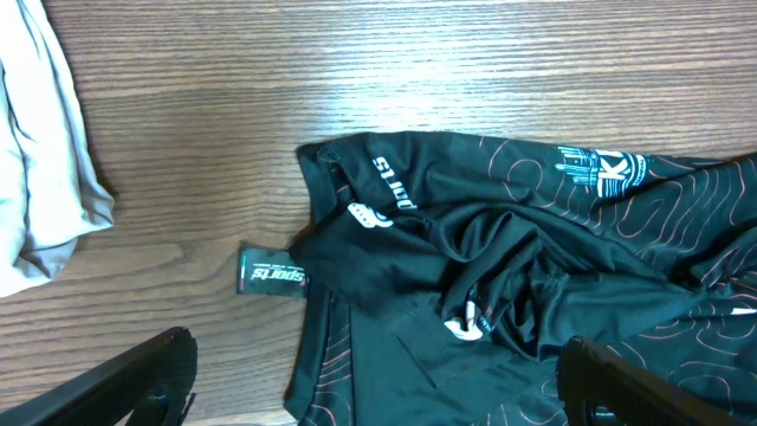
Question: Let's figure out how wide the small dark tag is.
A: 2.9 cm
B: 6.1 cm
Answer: A

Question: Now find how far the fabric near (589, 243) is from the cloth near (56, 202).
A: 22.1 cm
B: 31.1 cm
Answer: B

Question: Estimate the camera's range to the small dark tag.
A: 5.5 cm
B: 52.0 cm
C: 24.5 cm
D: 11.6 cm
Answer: C

